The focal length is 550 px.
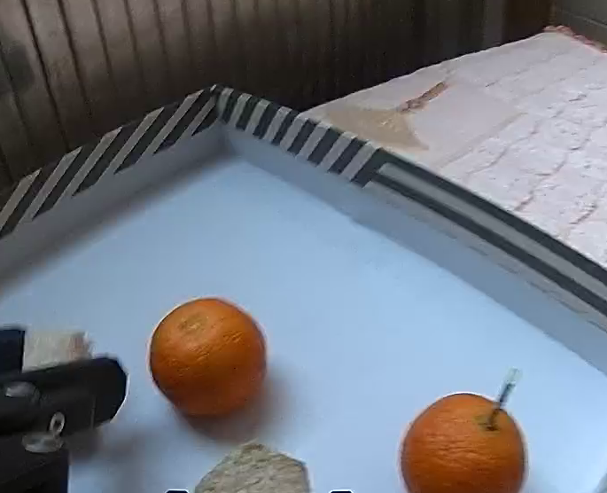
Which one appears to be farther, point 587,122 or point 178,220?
point 587,122

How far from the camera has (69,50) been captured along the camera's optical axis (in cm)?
31.2

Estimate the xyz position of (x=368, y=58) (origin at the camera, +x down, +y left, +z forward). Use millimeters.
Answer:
(-189, -66, 522)

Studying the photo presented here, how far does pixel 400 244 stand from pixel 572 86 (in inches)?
10.32

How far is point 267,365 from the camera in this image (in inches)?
6.63

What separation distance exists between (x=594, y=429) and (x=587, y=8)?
2.178 feet

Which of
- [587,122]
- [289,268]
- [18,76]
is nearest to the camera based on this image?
[289,268]

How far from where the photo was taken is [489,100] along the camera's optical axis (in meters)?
0.334

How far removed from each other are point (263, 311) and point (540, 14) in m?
0.656

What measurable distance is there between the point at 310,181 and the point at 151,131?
7.5 cm

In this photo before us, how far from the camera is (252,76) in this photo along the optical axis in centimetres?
43.3

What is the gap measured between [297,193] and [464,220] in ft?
0.266

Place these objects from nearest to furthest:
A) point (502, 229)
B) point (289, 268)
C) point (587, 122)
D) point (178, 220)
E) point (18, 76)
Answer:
point (502, 229), point (289, 268), point (178, 220), point (18, 76), point (587, 122)

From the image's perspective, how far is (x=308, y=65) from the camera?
18.65 inches

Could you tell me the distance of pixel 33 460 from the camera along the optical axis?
0.235 ft

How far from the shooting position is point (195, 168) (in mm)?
262

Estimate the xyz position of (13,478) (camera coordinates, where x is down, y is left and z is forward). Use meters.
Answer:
(0.032, 0.042, 0.065)

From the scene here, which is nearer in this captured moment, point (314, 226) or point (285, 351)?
point (285, 351)

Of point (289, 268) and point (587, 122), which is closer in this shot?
point (289, 268)

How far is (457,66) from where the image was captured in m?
0.382

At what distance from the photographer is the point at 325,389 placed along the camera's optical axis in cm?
16.0

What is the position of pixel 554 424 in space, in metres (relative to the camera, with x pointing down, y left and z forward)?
(0.050, -0.078, 0.148)

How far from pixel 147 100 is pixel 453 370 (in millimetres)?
298
